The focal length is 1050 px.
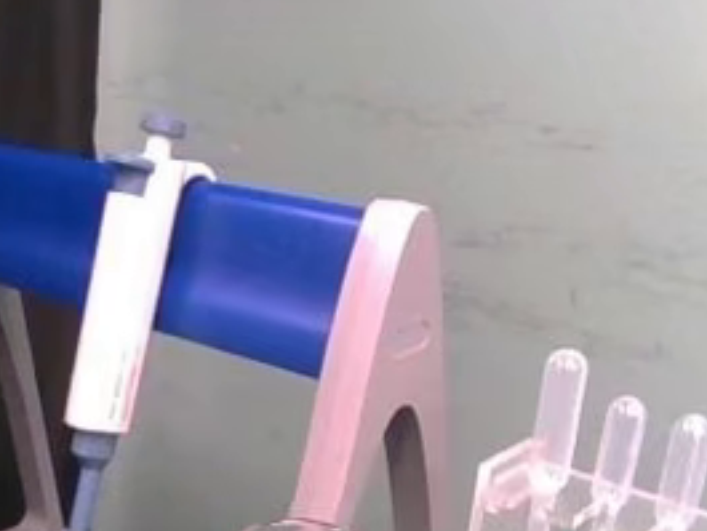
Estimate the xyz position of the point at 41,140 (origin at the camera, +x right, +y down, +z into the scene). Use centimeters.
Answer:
(-28.2, -11.4, 93.8)

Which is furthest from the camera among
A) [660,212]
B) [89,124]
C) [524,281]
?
[89,124]

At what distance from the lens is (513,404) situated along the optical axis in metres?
0.844

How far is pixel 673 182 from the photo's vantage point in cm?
76.5

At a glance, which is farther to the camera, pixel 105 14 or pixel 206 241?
pixel 105 14

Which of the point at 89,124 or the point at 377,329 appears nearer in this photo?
the point at 377,329

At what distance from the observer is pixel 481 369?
0.854m

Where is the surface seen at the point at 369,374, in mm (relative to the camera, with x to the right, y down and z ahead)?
(5, 42, 399)

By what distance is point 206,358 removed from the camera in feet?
3.269

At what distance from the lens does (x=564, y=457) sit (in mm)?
395

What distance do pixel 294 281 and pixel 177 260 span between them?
0.205ft

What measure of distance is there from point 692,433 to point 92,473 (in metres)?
0.245

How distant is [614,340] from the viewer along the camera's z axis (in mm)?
797

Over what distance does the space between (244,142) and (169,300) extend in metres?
0.489

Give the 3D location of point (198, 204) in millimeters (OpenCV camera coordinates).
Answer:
(-68, -26, 458)

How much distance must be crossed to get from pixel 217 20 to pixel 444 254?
287 mm

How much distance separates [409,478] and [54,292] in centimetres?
19.1

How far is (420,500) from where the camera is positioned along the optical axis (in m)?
0.472

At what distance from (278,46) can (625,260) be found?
333 mm

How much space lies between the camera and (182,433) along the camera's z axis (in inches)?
40.47

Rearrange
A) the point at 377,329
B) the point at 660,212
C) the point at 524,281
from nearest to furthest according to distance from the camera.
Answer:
the point at 377,329 < the point at 660,212 < the point at 524,281

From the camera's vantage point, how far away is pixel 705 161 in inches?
29.63

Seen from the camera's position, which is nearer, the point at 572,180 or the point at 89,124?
the point at 572,180
